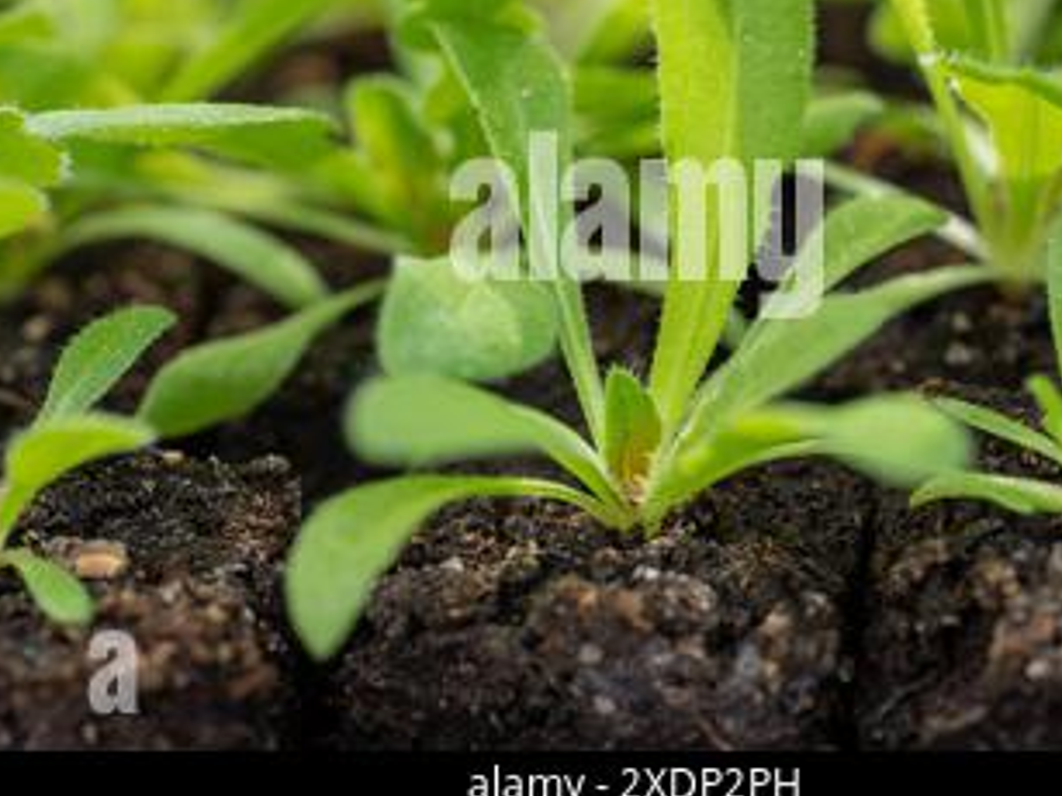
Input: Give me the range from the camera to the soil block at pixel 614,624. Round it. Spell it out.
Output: Twenty-nine centimetres.
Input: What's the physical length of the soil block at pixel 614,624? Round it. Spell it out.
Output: Four centimetres.
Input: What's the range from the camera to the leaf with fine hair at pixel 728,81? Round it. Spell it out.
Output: Thirty-one centimetres.
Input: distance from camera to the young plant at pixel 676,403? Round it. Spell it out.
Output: Thirty centimetres.
